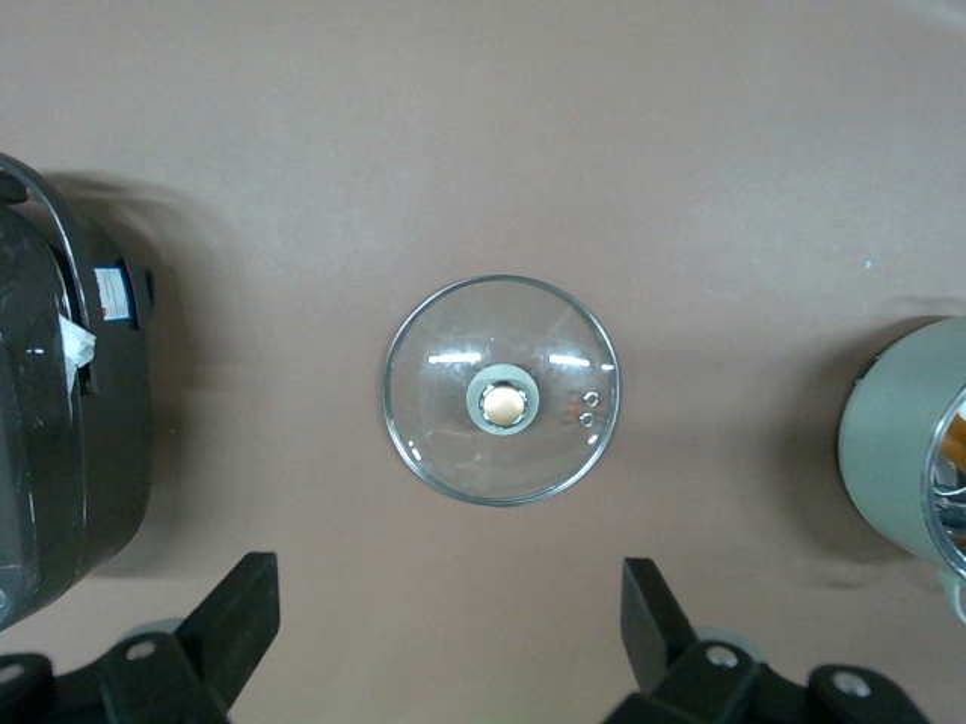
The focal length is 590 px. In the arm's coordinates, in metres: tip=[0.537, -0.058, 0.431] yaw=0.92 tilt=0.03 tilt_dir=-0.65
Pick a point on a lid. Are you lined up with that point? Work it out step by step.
Lid: at (501, 386)
Where the gripper would land: (477, 384)
Error right in the picture ≈ 0.023 m
Error up in the picture ≈ 0.000 m
Picture right, in the arm's axes = (cos(yaw), sin(yaw)) = (cos(0.92), sin(0.92)) = (0.606, 0.796)
Picture up, in the arm's axes = (-sin(yaw), cos(yaw)) = (-0.796, 0.606)
Move = error right × picture right + error up × picture up = 0.023 × (0.606, 0.796) + 0.000 × (-0.796, 0.606) = (0.014, 0.018) m
New position = tip + move = (0.537, -0.058) + (0.014, 0.018) = (0.551, -0.040) m
Length of the move = √(0.014² + 0.018²) = 0.023 m
Lined up (within 0.02 m)? 0.023 ≥ 0.02, so no
